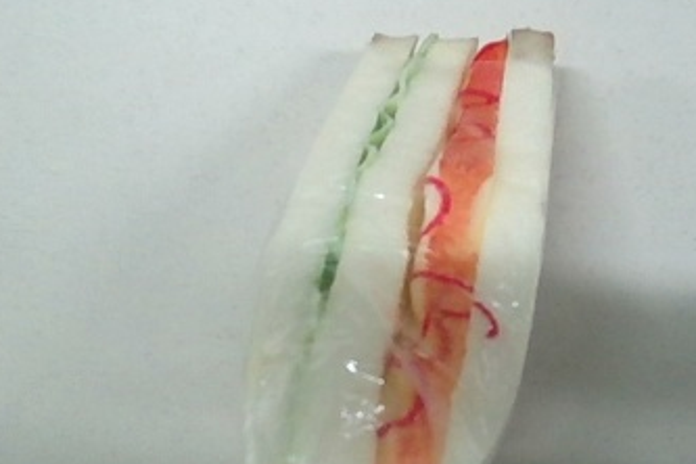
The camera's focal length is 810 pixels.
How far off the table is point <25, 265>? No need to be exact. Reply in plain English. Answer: It's 0cm up.
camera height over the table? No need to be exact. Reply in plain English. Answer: It's 23cm up.
